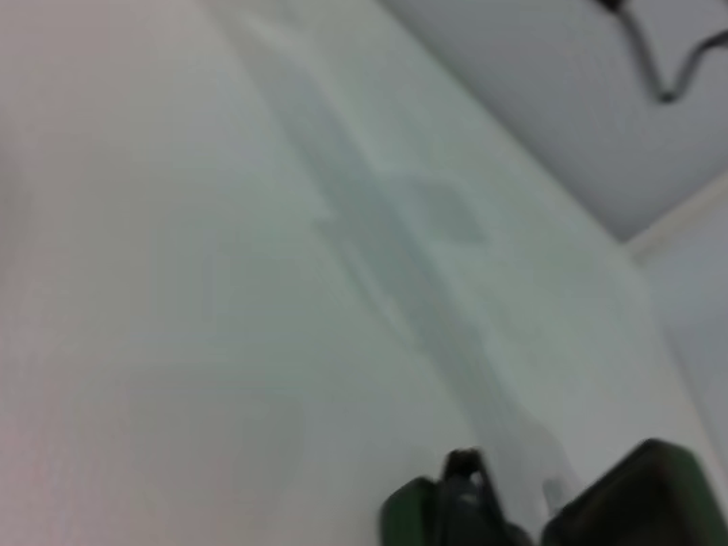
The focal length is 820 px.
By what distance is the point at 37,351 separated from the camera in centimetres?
19.5

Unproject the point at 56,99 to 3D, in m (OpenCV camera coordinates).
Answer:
(-0.093, -0.053, 0.257)

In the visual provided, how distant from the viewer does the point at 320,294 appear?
298mm

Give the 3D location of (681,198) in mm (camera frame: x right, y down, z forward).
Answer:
(261, -61, 669)

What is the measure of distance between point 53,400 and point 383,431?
11.9 centimetres

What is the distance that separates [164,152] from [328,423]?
0.351 ft

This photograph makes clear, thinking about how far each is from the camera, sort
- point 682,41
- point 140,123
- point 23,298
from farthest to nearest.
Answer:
point 682,41 > point 140,123 > point 23,298

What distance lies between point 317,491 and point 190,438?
1.70 inches

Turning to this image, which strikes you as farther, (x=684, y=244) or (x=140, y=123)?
(x=684, y=244)

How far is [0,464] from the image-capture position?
173 millimetres

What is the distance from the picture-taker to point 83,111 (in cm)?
26.4

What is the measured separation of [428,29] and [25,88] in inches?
14.74

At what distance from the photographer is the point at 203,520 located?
7.90 inches

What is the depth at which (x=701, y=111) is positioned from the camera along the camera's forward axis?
0.620 meters

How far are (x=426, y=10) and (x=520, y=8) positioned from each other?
64 mm

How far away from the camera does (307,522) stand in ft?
0.737

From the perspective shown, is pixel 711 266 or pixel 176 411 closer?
pixel 176 411

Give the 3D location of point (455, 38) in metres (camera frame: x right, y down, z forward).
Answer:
(0.064, -0.165, 0.581)

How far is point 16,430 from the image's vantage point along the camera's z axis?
180 millimetres

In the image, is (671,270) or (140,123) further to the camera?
(671,270)

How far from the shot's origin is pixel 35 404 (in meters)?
0.187

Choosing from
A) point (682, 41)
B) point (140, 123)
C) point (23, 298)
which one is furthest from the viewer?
point (682, 41)

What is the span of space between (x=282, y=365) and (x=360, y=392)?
35 mm
